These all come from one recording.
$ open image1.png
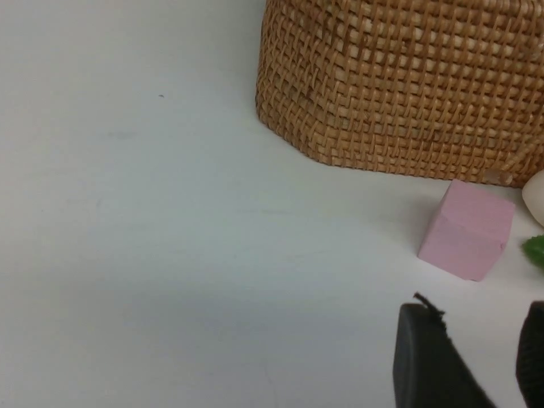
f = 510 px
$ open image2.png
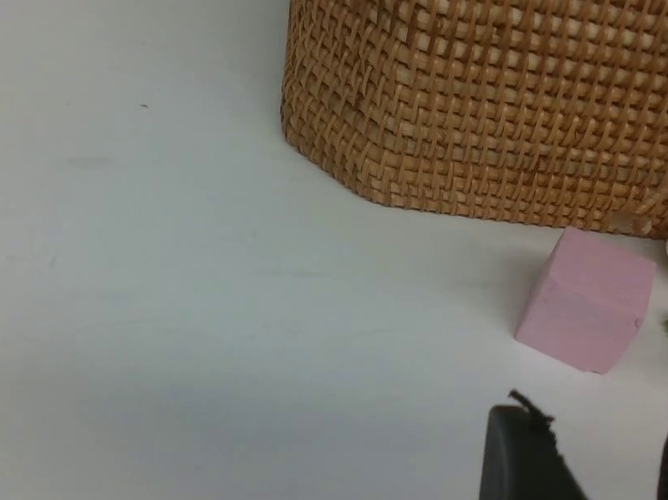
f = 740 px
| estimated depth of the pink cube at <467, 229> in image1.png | 24.5 cm |
